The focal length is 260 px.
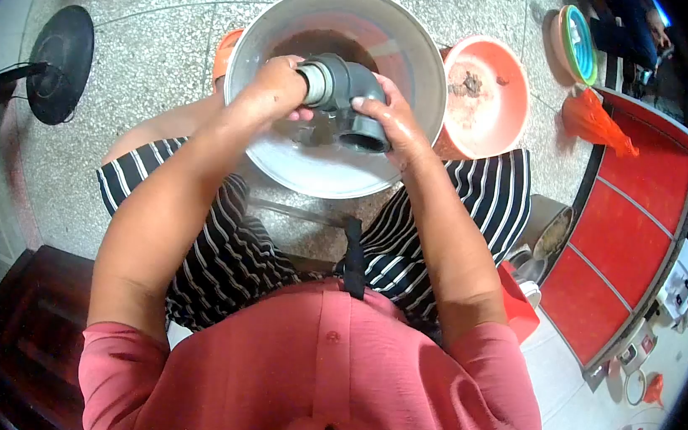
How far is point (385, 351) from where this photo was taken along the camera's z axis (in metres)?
0.190

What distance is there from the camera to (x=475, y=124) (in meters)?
0.718

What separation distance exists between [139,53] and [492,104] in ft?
3.483

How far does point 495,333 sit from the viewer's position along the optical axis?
0.207m

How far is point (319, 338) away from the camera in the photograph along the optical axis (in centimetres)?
20.6

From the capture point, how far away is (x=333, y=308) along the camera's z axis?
8.87 inches

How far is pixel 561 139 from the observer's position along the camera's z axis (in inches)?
32.41

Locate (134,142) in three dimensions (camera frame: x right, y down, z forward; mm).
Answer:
(-232, -83, 208)

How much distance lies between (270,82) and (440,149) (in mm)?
659

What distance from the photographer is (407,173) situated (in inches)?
12.39

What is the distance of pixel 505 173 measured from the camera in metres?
0.327

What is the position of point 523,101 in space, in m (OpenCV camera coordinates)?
(0.568, -0.356, 0.603)

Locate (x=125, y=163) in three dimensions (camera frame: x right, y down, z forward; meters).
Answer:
(-0.206, -0.050, 0.175)

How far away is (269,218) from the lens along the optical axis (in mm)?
731

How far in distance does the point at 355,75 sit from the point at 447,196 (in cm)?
18.2

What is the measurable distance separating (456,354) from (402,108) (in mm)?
287
